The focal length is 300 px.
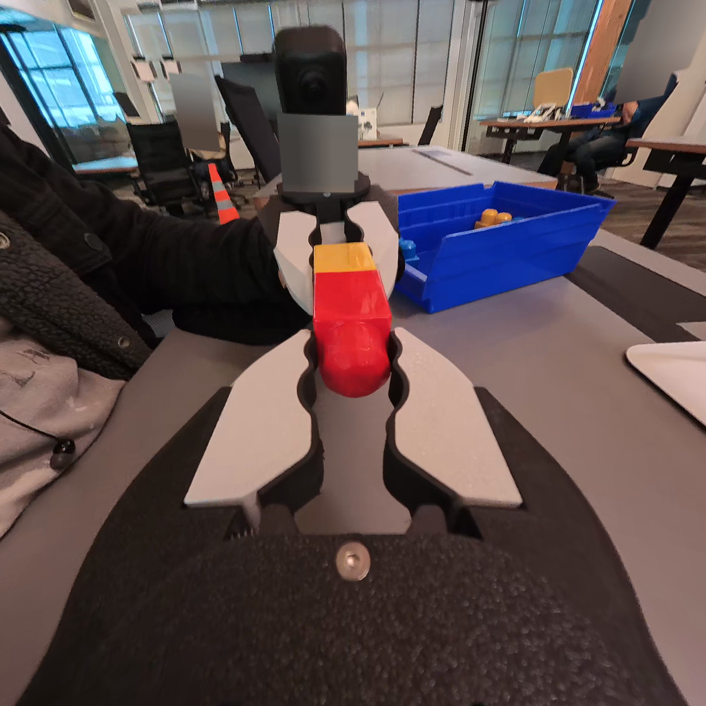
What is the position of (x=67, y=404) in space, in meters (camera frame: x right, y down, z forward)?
(-0.231, 0.042, 0.240)

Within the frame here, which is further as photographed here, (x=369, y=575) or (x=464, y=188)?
(x=464, y=188)

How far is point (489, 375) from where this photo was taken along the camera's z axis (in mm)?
289

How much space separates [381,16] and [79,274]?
729.1cm

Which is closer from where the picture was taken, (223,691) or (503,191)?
(223,691)

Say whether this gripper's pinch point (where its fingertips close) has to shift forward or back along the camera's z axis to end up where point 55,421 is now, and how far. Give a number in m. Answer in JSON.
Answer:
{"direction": "forward", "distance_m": 0.076}

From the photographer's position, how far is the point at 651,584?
0.518 ft

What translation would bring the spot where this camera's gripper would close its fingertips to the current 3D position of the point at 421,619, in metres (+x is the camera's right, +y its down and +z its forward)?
(0.010, 0.047, -0.101)

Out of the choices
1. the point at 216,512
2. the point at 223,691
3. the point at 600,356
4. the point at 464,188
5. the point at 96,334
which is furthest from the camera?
the point at 464,188

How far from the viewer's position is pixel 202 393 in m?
0.28

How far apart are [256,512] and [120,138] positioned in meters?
6.48

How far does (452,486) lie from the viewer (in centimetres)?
6.5

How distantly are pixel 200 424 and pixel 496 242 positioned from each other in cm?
36.7

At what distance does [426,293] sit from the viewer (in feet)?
1.15

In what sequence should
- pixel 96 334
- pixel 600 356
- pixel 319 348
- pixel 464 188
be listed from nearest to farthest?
pixel 319 348, pixel 96 334, pixel 600 356, pixel 464 188

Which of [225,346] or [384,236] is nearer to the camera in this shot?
[384,236]

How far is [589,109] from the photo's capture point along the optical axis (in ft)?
8.25

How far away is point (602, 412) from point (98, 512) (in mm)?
388

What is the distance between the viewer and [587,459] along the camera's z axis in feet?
0.71

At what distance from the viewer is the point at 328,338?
0.12 m

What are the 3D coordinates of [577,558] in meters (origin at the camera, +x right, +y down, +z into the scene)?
(0.040, 0.037, 0.053)

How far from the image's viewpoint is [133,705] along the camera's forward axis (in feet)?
0.12

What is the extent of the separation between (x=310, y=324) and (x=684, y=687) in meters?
0.36

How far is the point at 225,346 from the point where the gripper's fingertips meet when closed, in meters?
0.25

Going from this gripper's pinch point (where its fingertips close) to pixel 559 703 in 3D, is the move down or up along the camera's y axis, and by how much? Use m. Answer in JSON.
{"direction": "down", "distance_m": 0.052}

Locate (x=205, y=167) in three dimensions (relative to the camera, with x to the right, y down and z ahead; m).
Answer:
(-1.773, -2.227, 3.556)

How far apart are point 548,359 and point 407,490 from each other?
298mm
